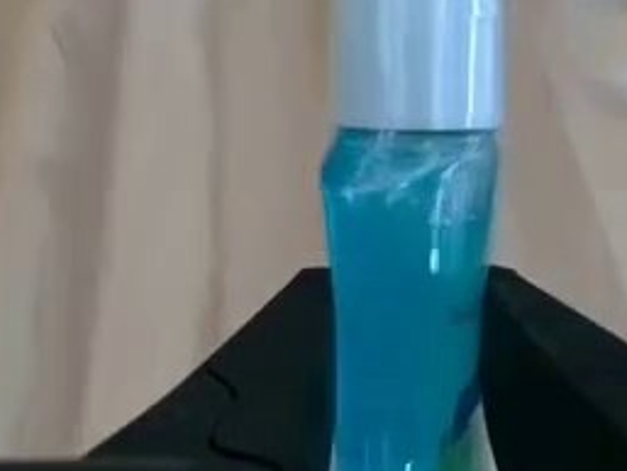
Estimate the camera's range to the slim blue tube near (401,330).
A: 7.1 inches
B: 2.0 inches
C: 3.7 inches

C

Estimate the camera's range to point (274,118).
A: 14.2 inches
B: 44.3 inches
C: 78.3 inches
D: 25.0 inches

A

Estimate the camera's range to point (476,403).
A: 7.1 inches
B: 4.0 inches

B

